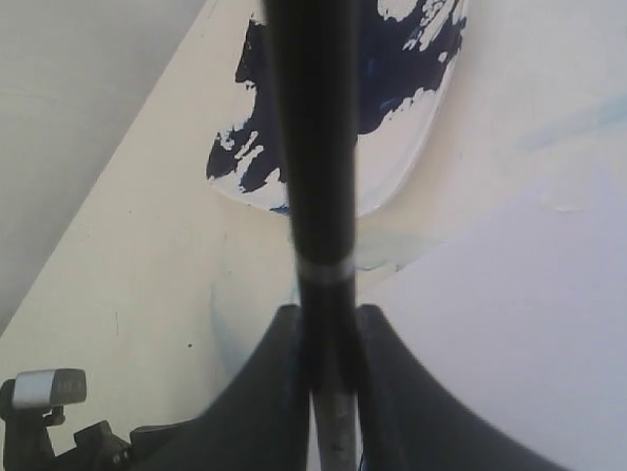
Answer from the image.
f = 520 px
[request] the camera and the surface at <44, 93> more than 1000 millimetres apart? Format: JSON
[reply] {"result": false}
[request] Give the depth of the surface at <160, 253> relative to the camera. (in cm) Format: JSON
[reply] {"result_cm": 55.0}
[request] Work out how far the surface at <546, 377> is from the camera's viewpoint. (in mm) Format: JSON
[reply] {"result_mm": 227}
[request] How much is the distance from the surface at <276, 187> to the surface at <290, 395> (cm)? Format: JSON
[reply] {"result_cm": 32.1}
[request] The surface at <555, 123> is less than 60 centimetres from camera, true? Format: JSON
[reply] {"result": true}
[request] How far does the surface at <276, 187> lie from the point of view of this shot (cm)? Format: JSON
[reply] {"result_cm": 40.0}
